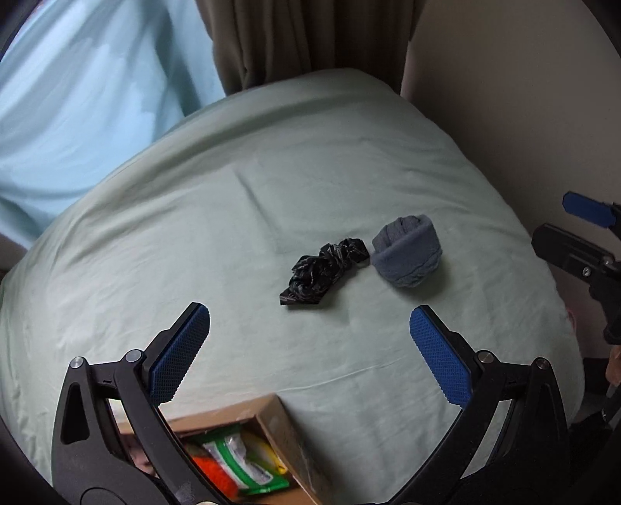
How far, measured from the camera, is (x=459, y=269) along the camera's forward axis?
292 millimetres

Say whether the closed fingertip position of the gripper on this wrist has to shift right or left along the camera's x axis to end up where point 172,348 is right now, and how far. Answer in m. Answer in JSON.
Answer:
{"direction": "left", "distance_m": 0.053}

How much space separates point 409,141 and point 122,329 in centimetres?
59.9

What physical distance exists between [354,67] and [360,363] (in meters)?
0.731

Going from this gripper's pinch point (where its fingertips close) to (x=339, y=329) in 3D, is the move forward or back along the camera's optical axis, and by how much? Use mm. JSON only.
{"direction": "forward", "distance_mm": 147}

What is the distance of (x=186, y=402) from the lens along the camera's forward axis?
23.6 cm

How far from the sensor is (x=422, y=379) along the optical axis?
0.238 meters

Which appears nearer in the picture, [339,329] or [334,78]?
[339,329]

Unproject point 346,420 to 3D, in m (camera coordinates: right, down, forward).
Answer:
(0.043, 0.219, 0.225)

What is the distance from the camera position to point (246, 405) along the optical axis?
206mm

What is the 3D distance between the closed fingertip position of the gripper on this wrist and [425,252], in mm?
170

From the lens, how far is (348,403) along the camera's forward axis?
235 mm

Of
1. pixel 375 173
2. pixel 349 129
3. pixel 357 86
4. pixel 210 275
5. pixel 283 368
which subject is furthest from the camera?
pixel 357 86

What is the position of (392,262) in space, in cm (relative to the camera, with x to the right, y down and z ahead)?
(9.3, 2.7, 26.0)

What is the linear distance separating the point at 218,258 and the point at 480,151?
0.644 metres

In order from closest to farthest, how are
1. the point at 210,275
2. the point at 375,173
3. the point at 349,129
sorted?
the point at 210,275, the point at 375,173, the point at 349,129

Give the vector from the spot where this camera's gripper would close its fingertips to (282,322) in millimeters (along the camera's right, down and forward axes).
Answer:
(-35, 70, 154)

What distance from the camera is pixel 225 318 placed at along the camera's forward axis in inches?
11.36

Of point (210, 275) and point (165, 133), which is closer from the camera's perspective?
point (210, 275)

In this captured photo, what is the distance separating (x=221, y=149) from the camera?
39.4 cm

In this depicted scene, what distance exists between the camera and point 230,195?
14.41 inches

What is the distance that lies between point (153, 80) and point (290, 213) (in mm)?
612

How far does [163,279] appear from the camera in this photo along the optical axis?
314 mm

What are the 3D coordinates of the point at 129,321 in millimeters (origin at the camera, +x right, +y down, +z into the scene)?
(-290, 133, 285)

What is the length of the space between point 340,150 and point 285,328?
29.5cm

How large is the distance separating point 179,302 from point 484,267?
1.486ft

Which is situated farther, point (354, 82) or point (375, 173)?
point (354, 82)
